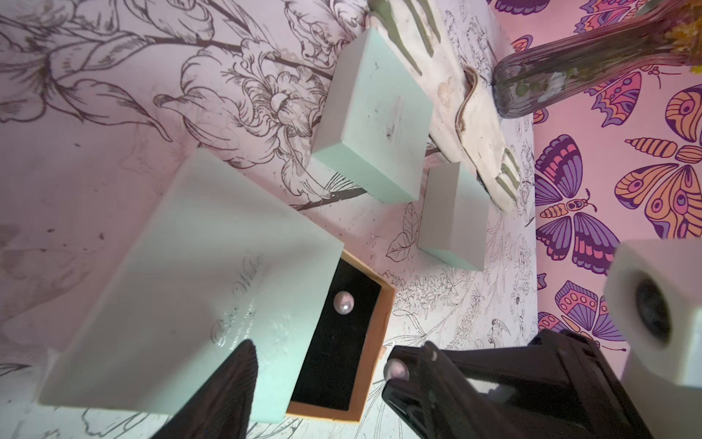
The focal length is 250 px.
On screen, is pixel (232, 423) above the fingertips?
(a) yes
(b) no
b
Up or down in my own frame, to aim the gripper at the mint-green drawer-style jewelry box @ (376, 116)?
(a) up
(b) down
a
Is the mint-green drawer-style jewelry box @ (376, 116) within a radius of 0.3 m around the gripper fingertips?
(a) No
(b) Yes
b
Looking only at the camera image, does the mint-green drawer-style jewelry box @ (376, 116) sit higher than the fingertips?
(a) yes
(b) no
a
